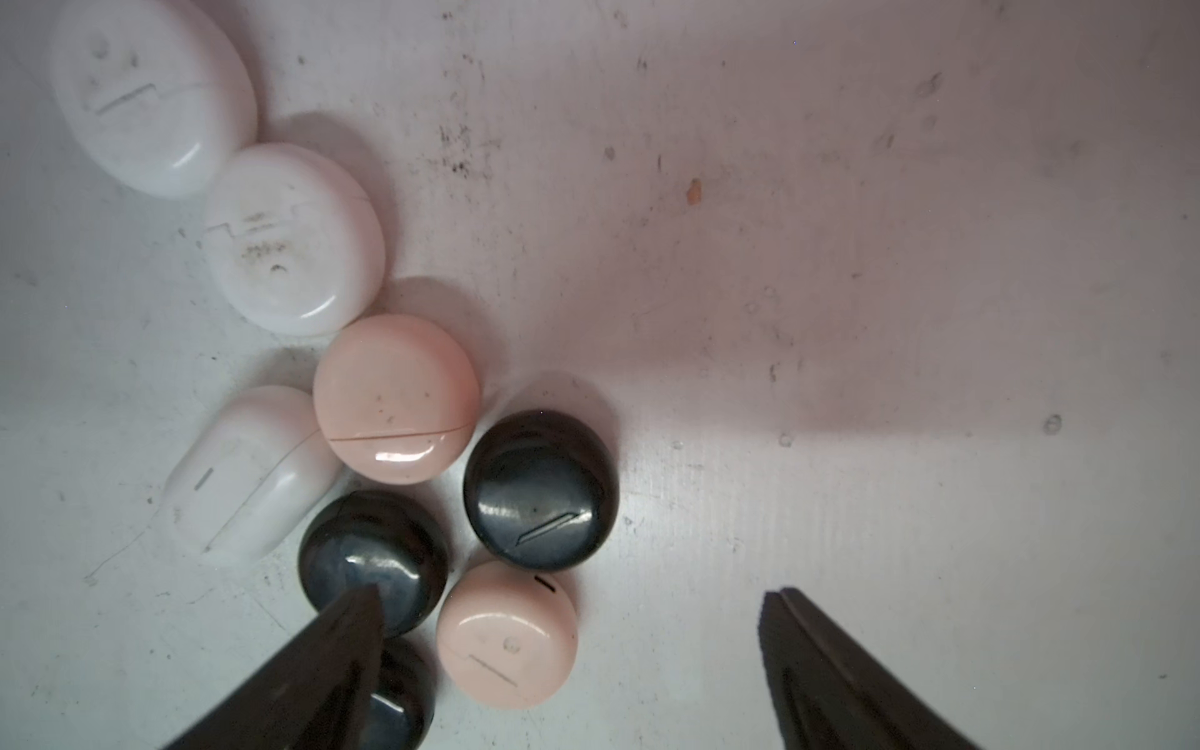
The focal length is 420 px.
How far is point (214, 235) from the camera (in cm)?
11.5
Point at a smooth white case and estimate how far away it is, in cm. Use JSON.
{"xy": [260, 467], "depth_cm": 12.7}
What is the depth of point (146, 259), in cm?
13.9
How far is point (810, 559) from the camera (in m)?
0.144
